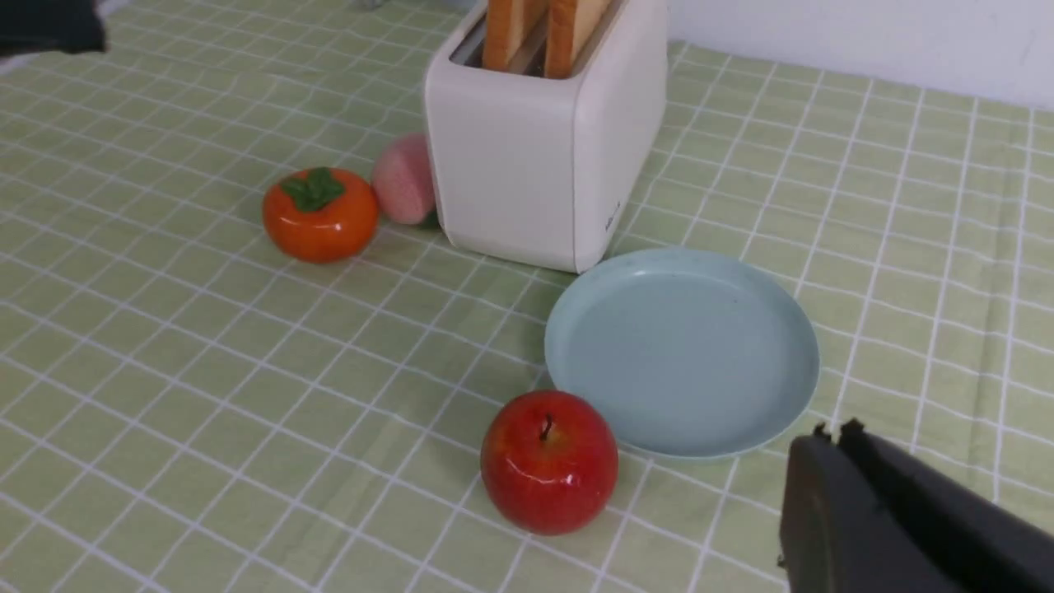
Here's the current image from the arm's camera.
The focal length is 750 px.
Estimate the plate's real width, not how big it looks in the image. Spell it out.
Nineteen centimetres

Work out how far the plate is from the camera's viewpoint. Spell it out.
Fifty-four centimetres

